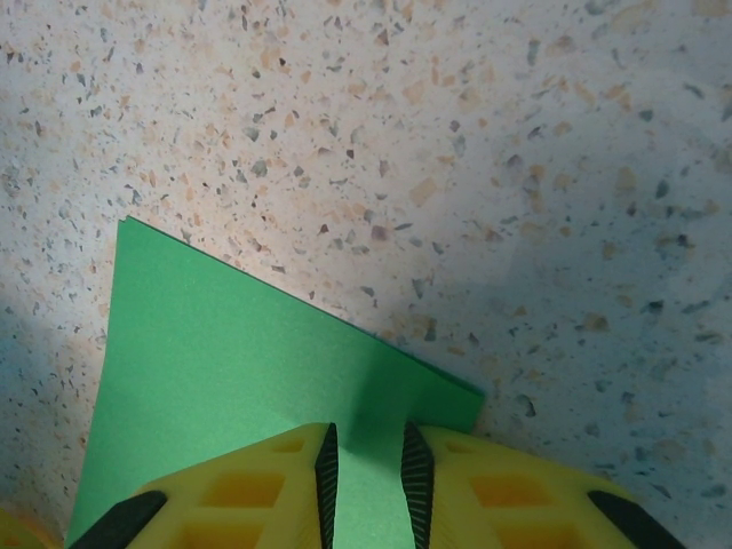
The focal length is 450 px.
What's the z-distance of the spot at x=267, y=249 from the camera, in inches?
Estimated at 3.8 inches.

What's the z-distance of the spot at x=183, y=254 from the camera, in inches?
Estimated at 4.1 inches.

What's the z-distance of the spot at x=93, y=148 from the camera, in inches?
Estimated at 4.3 inches.

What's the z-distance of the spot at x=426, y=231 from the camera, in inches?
Estimated at 3.2 inches.

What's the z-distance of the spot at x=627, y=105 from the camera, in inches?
Estimated at 2.6 inches.

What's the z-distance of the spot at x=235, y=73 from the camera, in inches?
Estimated at 3.5 inches.

